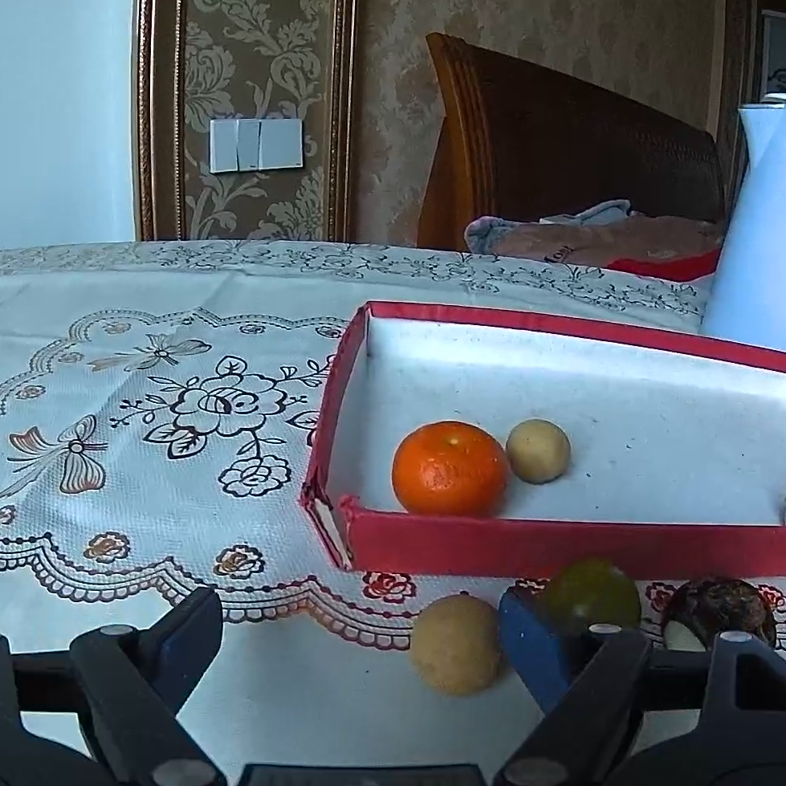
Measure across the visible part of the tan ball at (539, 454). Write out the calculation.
Physical size: about 2.8 cm
Edges: (529, 419), (548, 482)
Size in the image = sqrt((548 - 529)^2 + (482 - 419)^2) = 66 px
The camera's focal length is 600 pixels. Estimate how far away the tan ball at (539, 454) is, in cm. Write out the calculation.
Distance from the camera = focal length * physical size / size in the image = 600 * 2.8 / 66 = 25.5 cm
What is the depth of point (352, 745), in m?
0.149
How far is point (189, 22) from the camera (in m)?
0.709
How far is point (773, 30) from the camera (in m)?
2.208
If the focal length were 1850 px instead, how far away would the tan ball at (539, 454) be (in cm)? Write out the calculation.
Distance from the camera = focal length * physical size / size in the image = 1850 * 2.8 / 66 = 78.5 cm
